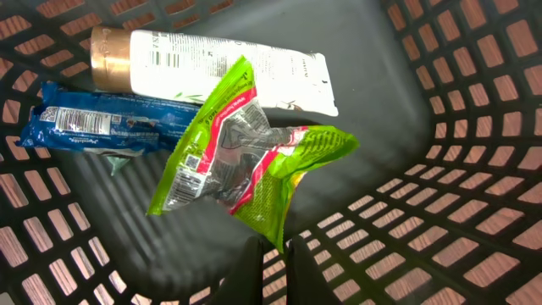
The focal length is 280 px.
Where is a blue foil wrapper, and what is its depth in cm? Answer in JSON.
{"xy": [102, 127], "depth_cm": 21.2}
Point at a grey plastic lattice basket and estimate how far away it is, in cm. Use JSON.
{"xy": [474, 127], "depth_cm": 25.6}
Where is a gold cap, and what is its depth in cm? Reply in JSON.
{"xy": [111, 59], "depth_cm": 19.7}
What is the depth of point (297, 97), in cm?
26.4
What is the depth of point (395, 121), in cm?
30.8
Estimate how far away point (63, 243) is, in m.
0.209
